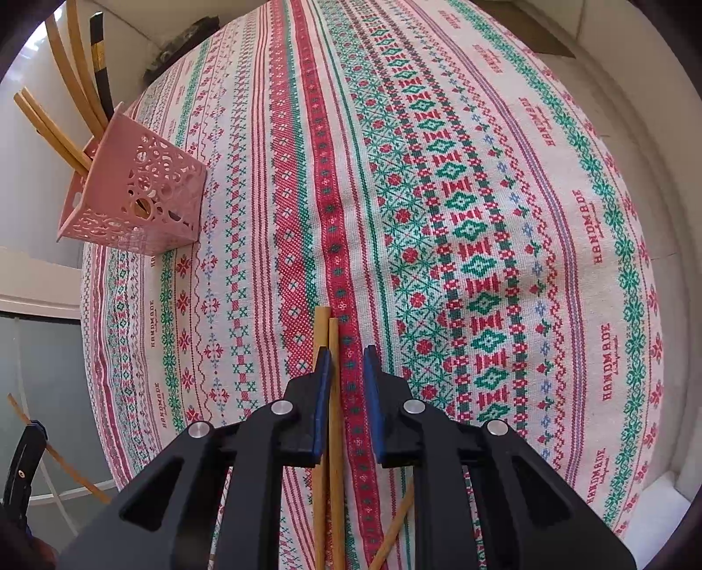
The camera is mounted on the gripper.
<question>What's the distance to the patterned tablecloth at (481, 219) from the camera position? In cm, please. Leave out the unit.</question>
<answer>11.4</answer>
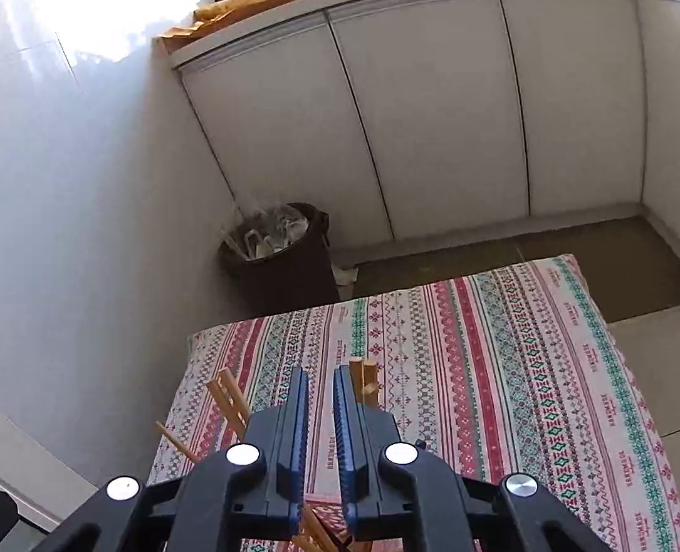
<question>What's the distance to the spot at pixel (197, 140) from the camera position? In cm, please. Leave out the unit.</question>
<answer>89.6</answer>
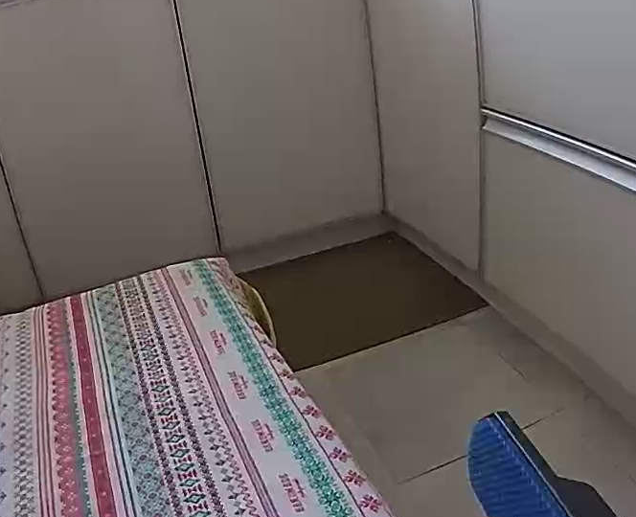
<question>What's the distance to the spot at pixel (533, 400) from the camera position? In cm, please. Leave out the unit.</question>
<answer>90.4</answer>
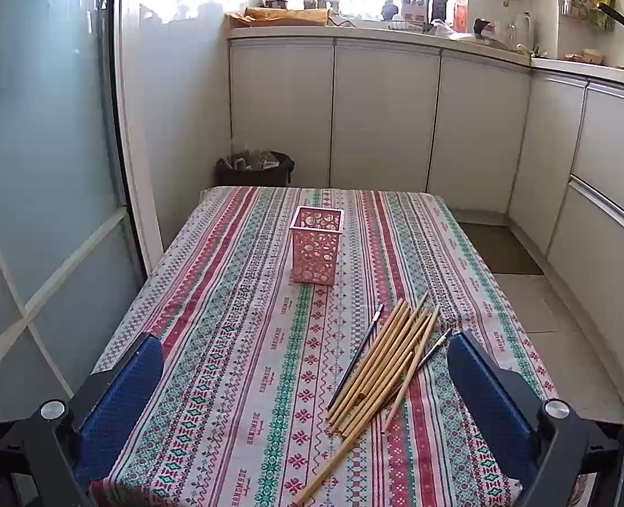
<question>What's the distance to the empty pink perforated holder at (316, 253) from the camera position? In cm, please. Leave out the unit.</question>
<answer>52.6</answer>
